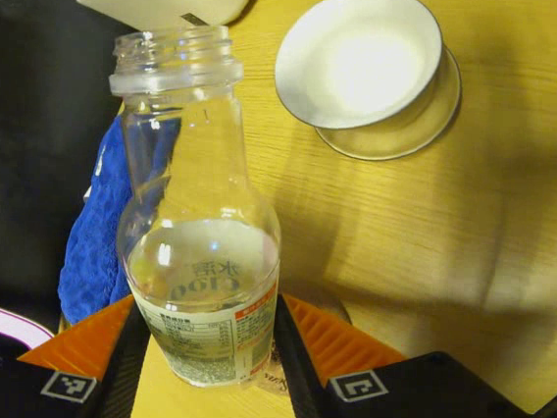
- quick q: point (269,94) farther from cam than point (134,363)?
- Yep.
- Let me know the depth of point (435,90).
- About 145 mm.
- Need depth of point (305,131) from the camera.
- About 211 mm.
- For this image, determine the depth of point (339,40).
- About 150 mm.
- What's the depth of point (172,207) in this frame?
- About 89 mm.
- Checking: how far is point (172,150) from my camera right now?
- About 81 mm.
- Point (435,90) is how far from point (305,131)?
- About 96 mm.
